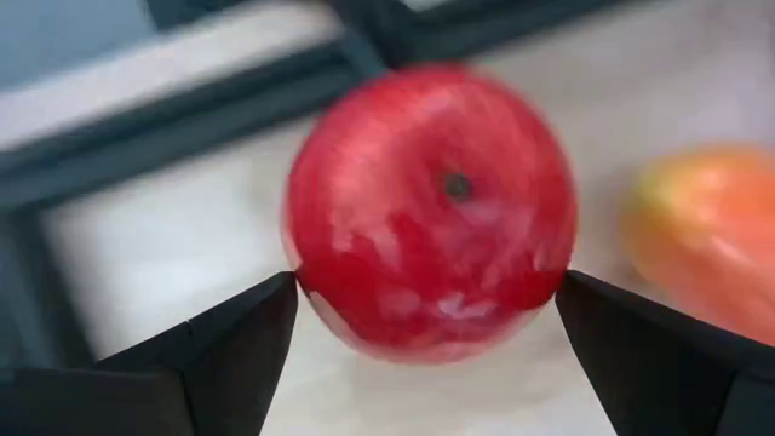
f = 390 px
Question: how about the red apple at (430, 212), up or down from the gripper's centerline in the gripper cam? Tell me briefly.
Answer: Up, in its own frame.

